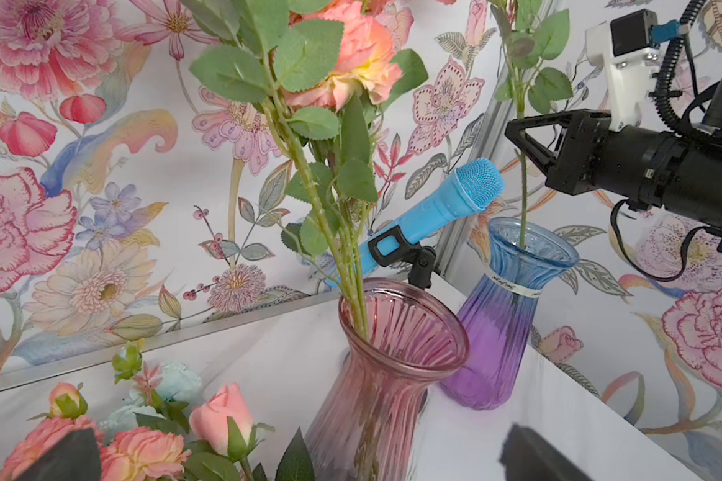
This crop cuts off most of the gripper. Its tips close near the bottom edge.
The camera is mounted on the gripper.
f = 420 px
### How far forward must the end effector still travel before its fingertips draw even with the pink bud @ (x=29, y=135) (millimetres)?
about 313 mm

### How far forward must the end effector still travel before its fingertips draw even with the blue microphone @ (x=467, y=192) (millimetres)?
about 319 mm

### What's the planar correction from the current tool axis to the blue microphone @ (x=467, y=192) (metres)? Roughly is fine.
right by 0.16 m, down by 0.08 m

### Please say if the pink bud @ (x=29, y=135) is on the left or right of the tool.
left

